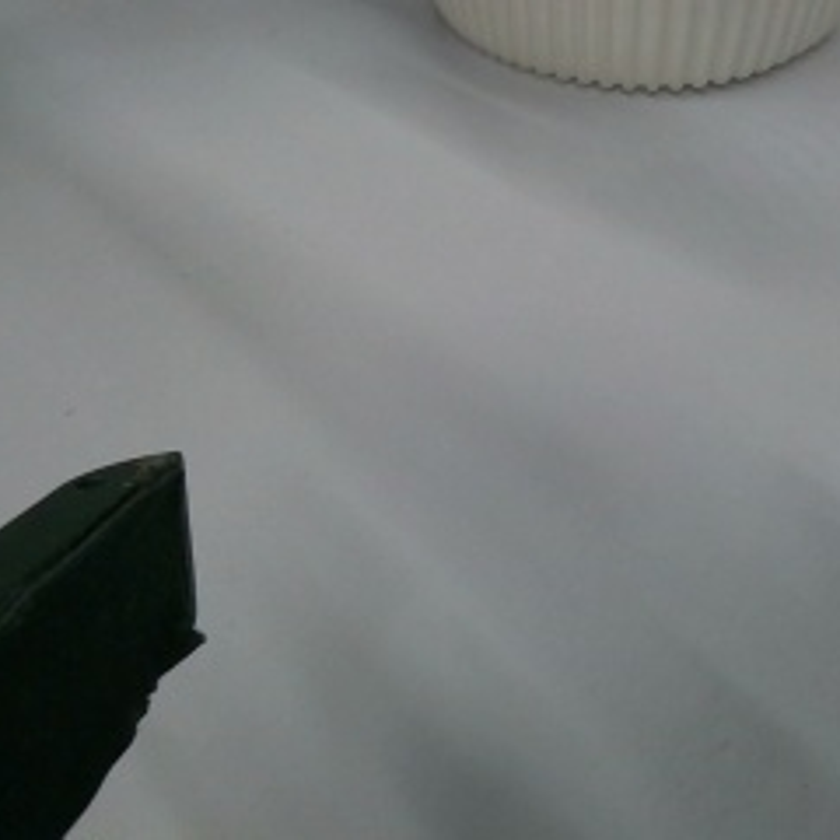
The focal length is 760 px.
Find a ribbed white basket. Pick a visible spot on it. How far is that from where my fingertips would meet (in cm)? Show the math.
Where the fingertips would meet: pixel (545, 464), depth: about 11.2 cm
Ribbed white basket: pixel (649, 43), depth: about 21.9 cm
Ahead = object depth - fingertip depth = 21.9 - 11.2 = 10.7 cm
Right of the fingertips: about 3.9 cm
Down from the fingertips: about -11.5 cm
Straight-line distance = sqrt(ahead^2 + right^2 + down^2) = sqrt(10.7^2 + 3.9^2 + (-11.5)^2) = 16.2 cm
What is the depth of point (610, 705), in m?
0.12
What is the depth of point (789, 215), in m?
0.19
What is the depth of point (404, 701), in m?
0.12
